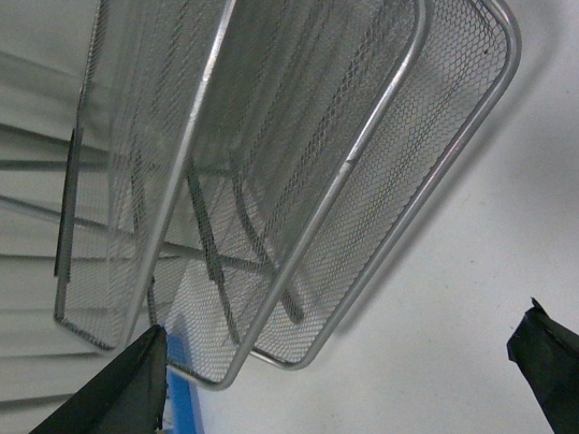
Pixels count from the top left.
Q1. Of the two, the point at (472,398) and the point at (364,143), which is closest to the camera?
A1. the point at (364,143)

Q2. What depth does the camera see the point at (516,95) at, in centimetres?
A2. 22.9 centimetres

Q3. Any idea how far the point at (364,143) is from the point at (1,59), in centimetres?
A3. 41.9 centimetres

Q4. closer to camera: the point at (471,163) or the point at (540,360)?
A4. the point at (540,360)

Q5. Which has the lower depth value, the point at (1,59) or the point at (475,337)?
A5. the point at (475,337)

